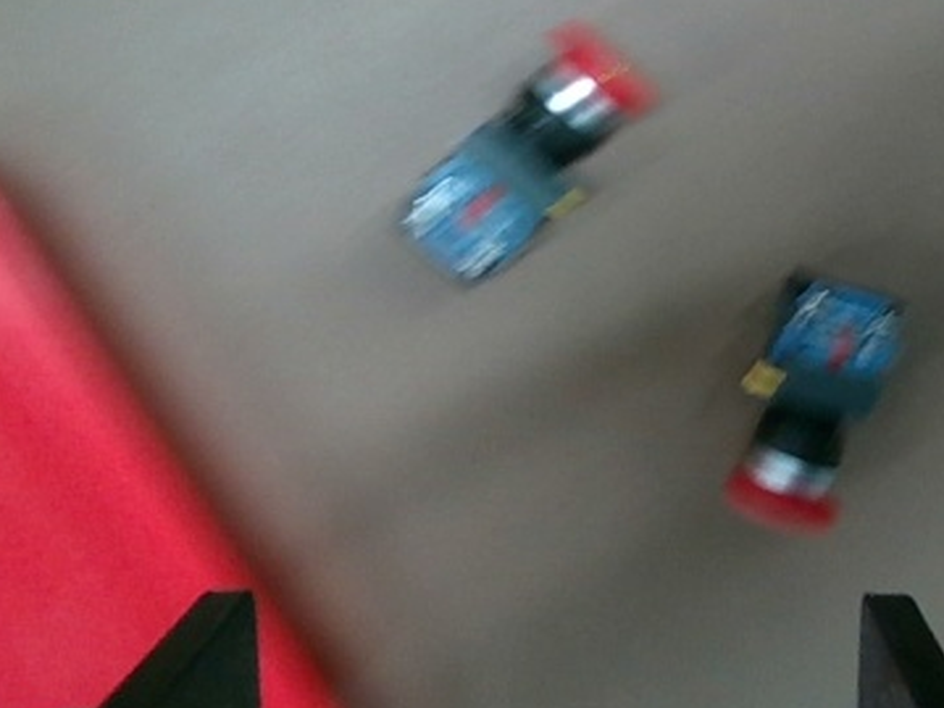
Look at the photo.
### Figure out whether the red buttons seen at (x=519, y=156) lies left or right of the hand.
From what I can see, left.

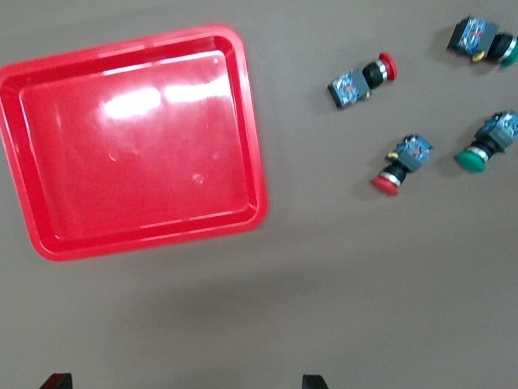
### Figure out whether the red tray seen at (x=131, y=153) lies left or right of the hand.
From what I can see, left.

